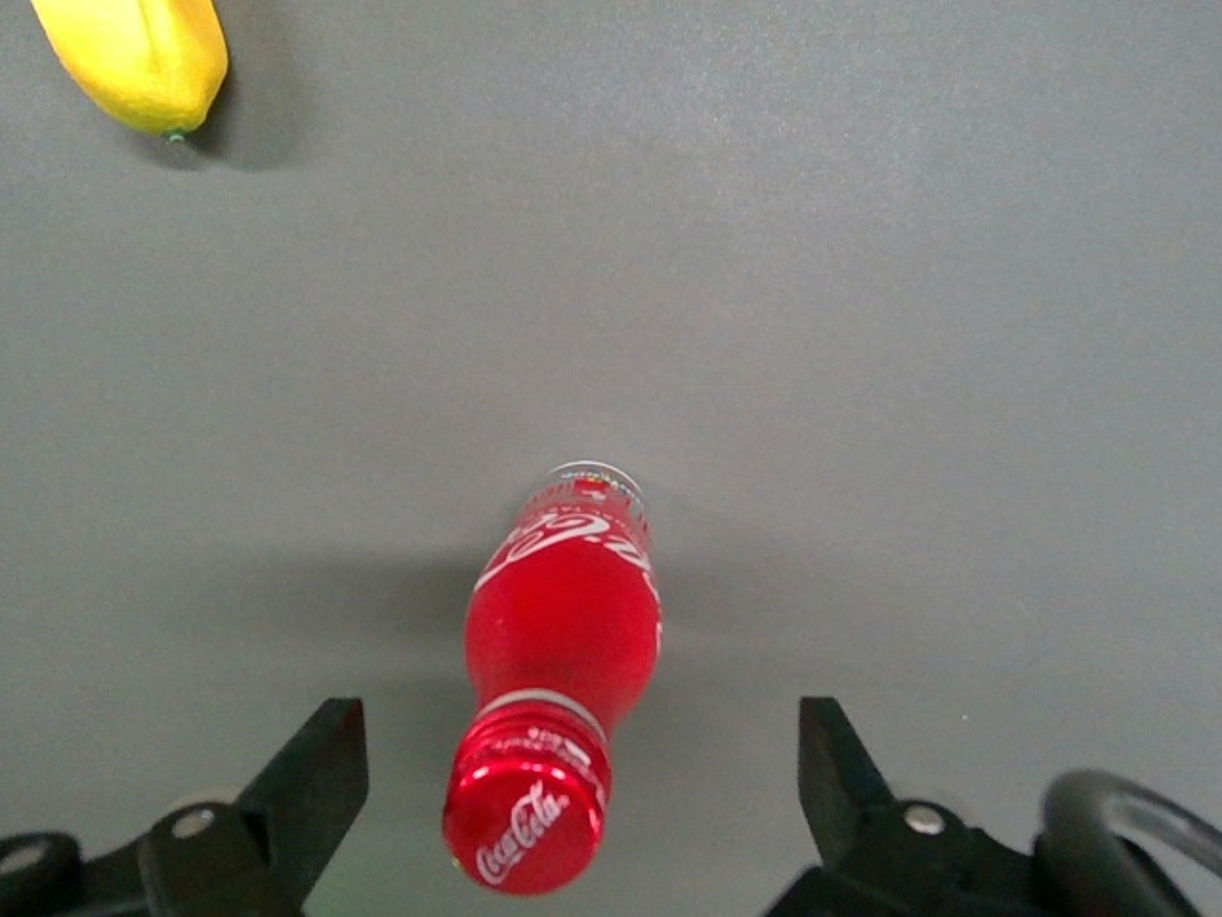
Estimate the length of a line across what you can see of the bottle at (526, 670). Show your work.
Actual size ≈ 4.0 cm
Endpoints: (466, 653), (635, 701)
Size in pixels = sqrt((635 - 466)^2 + (701 - 653)^2) = 176 px
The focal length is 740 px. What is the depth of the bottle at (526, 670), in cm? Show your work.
Distance = focal length * actual size / size in pixels = 740 * 4.0 / 176 = 16.8 cm
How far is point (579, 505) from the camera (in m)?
0.218
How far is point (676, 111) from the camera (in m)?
0.271
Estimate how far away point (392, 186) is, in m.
0.275
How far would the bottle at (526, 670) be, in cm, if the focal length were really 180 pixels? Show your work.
Distance = focal length * actual size / size in pixels = 180 * 4.0 / 176 = 4.1 cm
